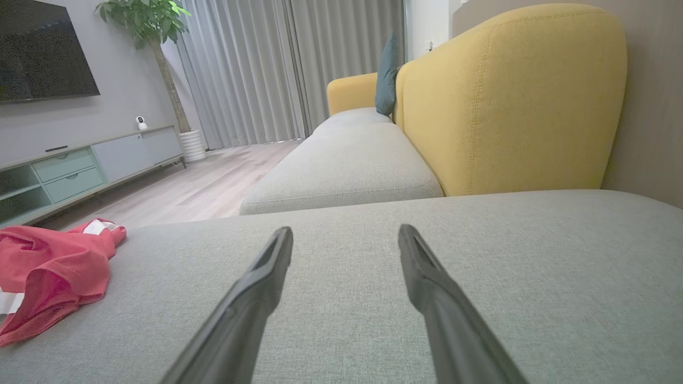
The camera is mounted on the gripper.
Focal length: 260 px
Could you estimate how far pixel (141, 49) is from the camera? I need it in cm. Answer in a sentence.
The camera is 285 centimeters from pixel (141, 49).
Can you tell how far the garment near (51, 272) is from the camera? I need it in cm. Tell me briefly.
28 centimeters.
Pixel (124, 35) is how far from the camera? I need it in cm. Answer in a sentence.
It's roughly 264 centimeters from the lens.
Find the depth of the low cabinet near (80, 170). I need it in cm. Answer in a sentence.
I'd say 187 centimeters.
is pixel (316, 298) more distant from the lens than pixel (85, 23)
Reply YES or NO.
NO
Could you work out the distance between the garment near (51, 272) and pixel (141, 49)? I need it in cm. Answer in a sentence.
I get 374 centimeters.
